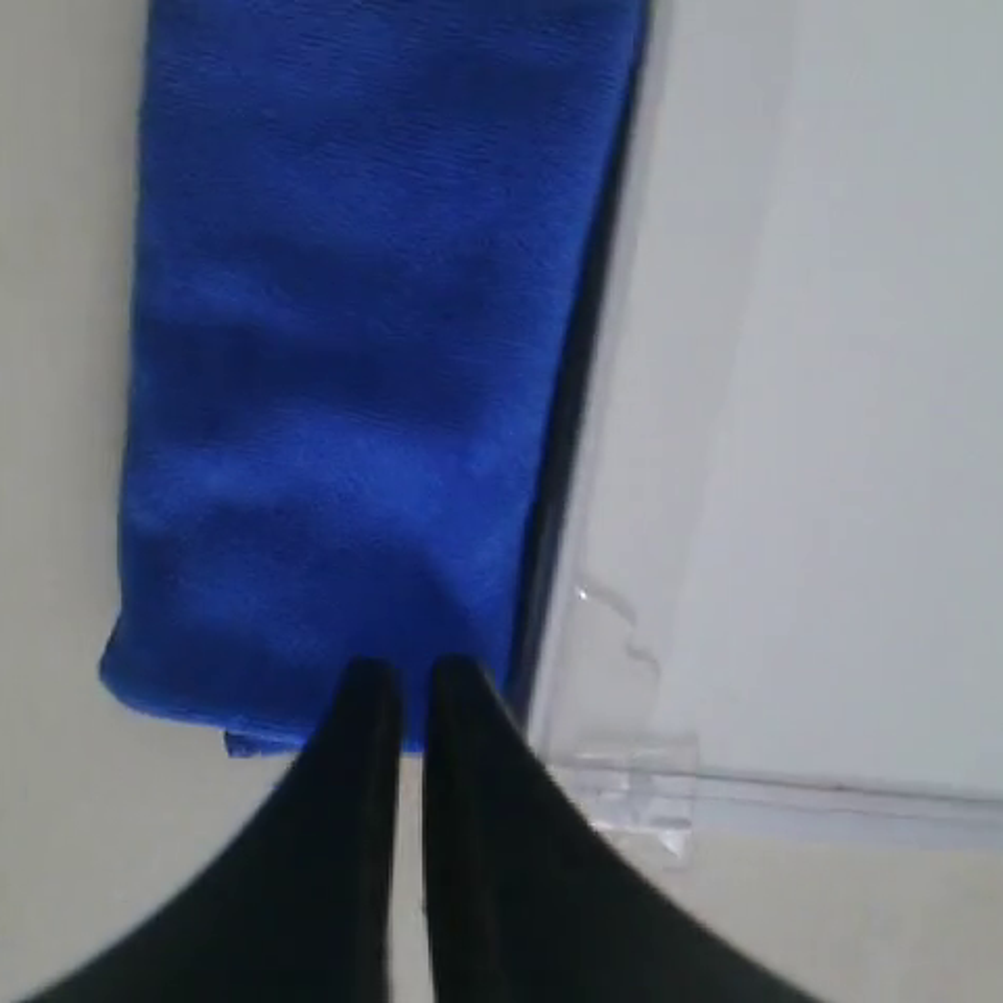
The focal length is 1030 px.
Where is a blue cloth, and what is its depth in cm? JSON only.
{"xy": [375, 172], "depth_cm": 17.8}
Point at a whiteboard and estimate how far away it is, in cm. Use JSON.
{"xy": [838, 492], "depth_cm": 23.6}
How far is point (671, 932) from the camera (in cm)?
6.7
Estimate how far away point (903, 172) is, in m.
0.22
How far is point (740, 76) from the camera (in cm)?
21.0
